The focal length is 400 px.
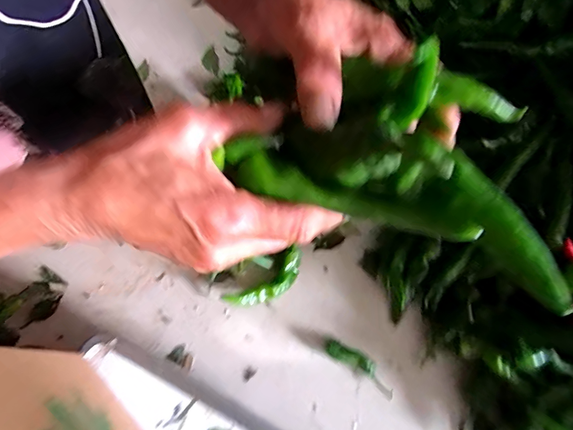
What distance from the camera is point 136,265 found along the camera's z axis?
551mm

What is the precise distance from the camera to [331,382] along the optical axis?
50.6cm

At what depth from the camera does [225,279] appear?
1.780 feet

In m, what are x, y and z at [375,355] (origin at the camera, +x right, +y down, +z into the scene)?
(0.113, 0.179, 0.522)

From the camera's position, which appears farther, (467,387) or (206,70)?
(206,70)

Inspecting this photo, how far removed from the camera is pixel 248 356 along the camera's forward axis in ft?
1.700

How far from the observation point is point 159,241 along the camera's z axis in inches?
7.81

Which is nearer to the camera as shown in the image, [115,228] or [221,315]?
[115,228]

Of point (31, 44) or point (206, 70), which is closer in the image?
point (31, 44)

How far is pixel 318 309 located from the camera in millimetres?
542

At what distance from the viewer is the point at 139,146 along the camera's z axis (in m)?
0.185

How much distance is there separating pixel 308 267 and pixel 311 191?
0.364 metres

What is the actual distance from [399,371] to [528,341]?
0.148 meters

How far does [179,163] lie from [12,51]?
0.430 feet

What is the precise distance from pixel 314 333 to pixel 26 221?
407mm

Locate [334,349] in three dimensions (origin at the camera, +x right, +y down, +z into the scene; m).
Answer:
(0.061, 0.171, 0.516)

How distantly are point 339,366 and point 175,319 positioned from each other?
222 mm

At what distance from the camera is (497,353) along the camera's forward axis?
0.474 m

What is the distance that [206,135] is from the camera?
0.198 m

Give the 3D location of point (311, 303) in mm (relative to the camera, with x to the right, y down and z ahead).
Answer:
(33, 119, 544)

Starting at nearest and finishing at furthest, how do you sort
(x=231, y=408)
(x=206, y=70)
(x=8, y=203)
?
(x=8, y=203), (x=231, y=408), (x=206, y=70)

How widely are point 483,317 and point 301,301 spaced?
0.721 ft

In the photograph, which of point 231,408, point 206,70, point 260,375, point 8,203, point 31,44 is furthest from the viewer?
point 206,70
